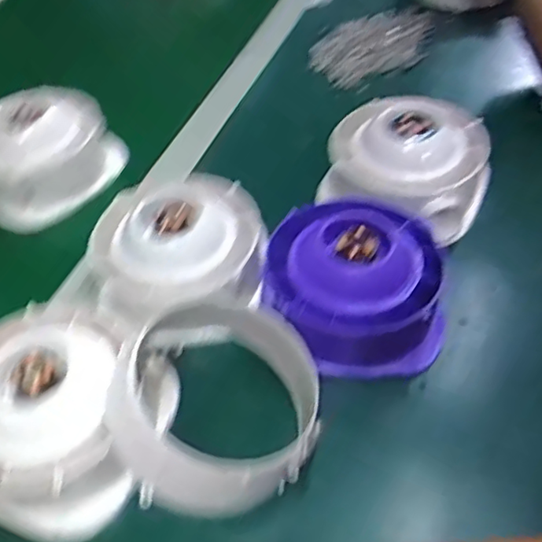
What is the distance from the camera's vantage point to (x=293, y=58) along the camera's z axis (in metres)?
0.698

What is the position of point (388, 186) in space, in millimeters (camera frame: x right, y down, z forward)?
(93, -67, 488)

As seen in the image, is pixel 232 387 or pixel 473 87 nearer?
pixel 232 387

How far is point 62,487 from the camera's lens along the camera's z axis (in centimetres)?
34.8

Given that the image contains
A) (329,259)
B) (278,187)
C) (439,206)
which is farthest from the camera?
(278,187)

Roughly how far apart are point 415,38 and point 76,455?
57.2 cm

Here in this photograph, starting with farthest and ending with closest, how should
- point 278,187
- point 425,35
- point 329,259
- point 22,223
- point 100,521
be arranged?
point 278,187 > point 425,35 > point 22,223 > point 329,259 > point 100,521

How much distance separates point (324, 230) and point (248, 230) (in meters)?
0.074

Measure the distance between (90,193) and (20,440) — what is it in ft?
1.002

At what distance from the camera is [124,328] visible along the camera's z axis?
418 mm

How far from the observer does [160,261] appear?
44.3cm

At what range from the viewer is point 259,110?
2.571ft

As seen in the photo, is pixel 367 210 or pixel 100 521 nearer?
pixel 100 521

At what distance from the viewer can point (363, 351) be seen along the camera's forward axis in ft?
1.353

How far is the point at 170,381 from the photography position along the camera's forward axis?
43.3 cm

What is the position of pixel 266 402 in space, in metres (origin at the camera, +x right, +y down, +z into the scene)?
(-0.003, 0.096, 0.442)

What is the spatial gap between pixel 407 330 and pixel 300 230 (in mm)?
110

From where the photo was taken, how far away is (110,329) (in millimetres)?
421

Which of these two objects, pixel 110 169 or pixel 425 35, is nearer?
pixel 110 169

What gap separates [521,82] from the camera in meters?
0.674

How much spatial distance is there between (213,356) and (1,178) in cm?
27.7

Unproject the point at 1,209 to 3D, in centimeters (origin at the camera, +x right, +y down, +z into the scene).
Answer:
(-25.1, -5.7, 57.3)

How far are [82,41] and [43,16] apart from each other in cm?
5.6
